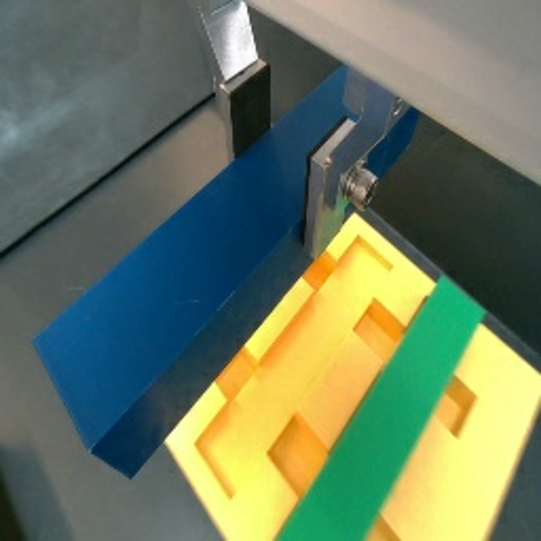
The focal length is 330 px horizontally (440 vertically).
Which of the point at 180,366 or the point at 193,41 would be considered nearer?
the point at 180,366

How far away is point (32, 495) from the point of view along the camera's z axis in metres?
0.274

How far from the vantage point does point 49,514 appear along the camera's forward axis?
0.879 ft

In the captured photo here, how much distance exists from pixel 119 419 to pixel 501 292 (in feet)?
1.167

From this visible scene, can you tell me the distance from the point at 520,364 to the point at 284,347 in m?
0.189

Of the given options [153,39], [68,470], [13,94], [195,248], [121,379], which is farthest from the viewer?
[153,39]

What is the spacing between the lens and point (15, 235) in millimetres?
376

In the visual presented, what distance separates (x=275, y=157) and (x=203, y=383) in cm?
8.3

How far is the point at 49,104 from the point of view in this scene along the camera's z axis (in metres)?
0.387

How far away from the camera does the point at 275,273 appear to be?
0.142 m

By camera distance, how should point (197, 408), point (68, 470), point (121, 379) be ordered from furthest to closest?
point (68, 470)
point (197, 408)
point (121, 379)

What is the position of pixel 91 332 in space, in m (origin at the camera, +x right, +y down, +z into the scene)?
(-0.062, 0.017, 0.117)

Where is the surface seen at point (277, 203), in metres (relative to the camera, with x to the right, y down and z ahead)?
(0.006, -0.021, 0.142)

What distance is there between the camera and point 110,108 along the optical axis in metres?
0.420

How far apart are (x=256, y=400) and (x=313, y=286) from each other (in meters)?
0.100

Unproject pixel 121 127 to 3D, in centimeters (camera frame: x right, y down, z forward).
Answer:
(-18.6, -13.9, 42.7)

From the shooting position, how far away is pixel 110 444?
107 millimetres

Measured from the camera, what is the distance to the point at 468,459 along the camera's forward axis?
0.232 meters

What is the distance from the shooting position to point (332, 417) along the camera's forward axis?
0.245 meters

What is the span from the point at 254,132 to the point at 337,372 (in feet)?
0.526

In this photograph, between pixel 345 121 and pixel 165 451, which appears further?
pixel 165 451

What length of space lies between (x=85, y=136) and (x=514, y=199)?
1.519ft

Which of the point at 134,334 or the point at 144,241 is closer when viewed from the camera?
the point at 134,334
